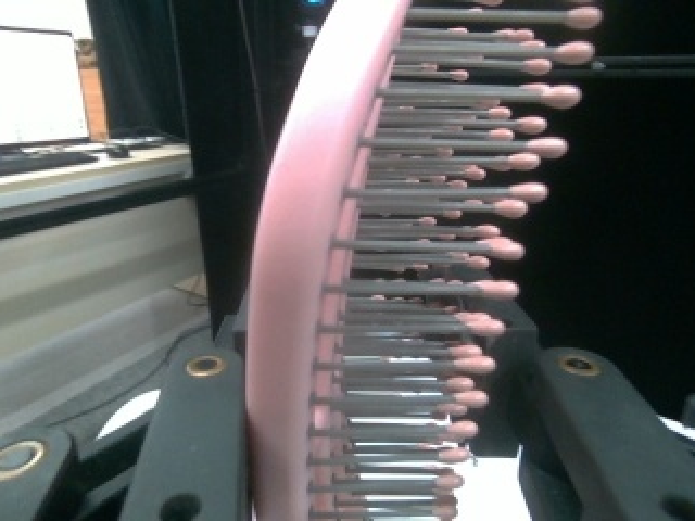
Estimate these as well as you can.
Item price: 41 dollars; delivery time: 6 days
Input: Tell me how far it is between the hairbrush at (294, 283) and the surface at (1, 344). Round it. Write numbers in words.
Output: Five feet.
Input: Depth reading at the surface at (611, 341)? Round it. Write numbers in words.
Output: Four feet.
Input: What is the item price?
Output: 41 dollars
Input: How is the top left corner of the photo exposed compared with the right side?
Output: The top left is bright and washed out, while the right side is very dark.
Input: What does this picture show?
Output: A pink hairbrush with grey, pink-tipped bristles is seen up close between the dark jaws of a gripper, with a desk and a bright screen in the background.
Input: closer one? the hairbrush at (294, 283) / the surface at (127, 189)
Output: The hairbrush at (294, 283).
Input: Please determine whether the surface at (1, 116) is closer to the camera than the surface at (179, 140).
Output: Yes.
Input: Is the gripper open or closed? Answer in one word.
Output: Open
